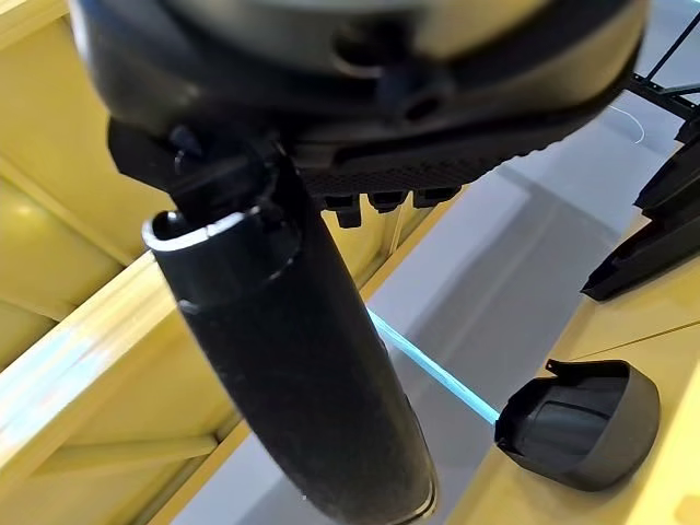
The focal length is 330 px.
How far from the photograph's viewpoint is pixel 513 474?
17.57 inches

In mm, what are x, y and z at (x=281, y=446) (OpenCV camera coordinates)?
(-14, 36, 68)

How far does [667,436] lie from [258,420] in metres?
0.37

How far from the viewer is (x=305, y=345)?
6.1cm

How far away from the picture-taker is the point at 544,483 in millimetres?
378

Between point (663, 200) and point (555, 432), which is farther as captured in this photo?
point (663, 200)

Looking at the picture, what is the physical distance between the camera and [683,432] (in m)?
0.27

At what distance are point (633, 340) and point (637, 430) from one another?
0.18 metres

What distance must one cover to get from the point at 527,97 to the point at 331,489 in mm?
87

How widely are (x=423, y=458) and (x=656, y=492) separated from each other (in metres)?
0.30

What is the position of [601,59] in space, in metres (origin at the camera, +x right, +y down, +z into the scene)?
(0.039, -0.033, 0.050)

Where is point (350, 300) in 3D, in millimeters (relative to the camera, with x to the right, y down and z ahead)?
(1, 5, 66)

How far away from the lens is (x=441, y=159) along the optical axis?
0.07 meters

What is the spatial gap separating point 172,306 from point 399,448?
18.3cm

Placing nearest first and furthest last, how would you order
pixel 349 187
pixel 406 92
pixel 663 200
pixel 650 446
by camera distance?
1. pixel 406 92
2. pixel 349 187
3. pixel 650 446
4. pixel 663 200

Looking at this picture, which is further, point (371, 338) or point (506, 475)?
point (506, 475)

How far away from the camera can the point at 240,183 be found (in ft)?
0.19

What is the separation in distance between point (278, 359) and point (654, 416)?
0.38 metres

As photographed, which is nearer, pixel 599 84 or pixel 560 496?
pixel 599 84

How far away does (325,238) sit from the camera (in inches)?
2.50

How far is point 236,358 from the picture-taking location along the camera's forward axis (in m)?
0.06

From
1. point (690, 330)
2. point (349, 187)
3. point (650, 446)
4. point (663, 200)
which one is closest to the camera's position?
point (349, 187)

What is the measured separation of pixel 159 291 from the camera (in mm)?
212
